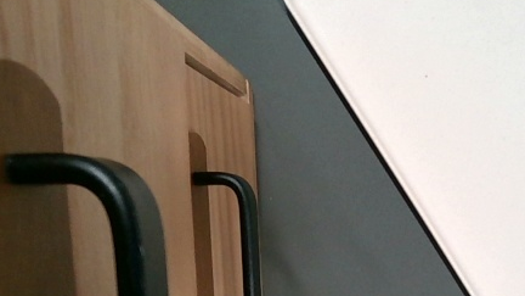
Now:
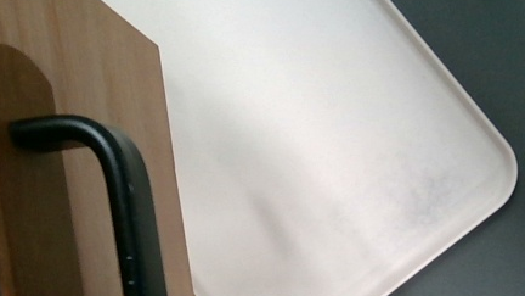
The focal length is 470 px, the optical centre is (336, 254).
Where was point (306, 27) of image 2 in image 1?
out of view
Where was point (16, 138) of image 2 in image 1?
moved
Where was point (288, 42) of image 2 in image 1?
out of view
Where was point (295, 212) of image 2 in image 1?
out of view
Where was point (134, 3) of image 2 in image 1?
out of view
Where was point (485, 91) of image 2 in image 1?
out of view
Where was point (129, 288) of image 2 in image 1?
on the gripper
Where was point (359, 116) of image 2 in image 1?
out of view
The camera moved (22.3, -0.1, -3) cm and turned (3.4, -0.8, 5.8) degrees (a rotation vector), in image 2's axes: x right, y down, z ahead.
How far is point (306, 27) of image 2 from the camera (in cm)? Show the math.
Match in image 1: out of view, so can't triangulate
Depth: about 37.2 cm
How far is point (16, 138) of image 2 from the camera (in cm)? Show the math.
Match in image 1: it moved, so can't triangulate
Depth: about 13.0 cm
